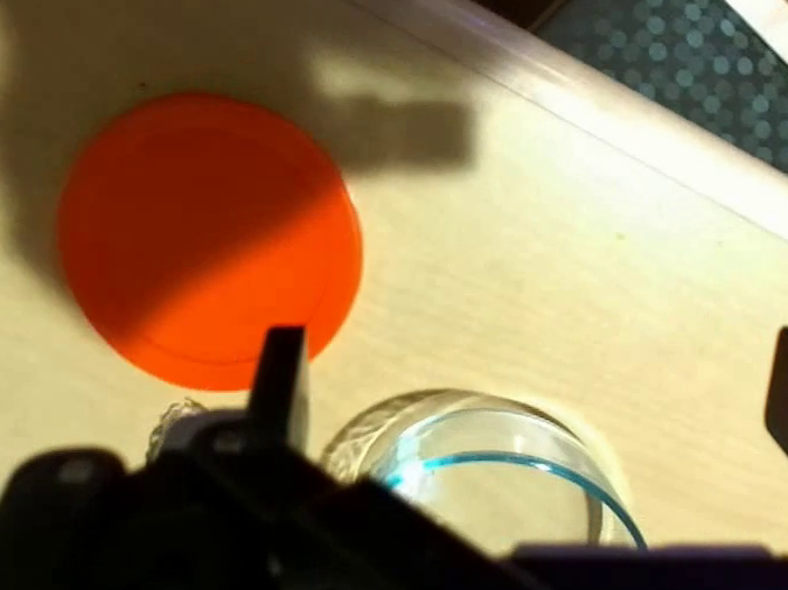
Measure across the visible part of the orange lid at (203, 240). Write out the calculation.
Actual size ≈ 14.9 cm
Opposite edges: (78, 302), (340, 175)
Apparent size = √((340 - 78)² + (302 - 175)²) = 291 px
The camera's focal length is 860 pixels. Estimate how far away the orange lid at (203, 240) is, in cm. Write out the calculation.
Distance = focal length · actual size / apparent size = 860 · 14.9 / 291 = 44.0 cm
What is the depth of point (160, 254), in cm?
43.2
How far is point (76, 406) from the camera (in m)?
0.47
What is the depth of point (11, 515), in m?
0.10
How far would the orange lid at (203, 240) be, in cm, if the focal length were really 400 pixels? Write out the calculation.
Distance = focal length · actual size / apparent size = 400 · 14.9 / 291 = 20.5 cm
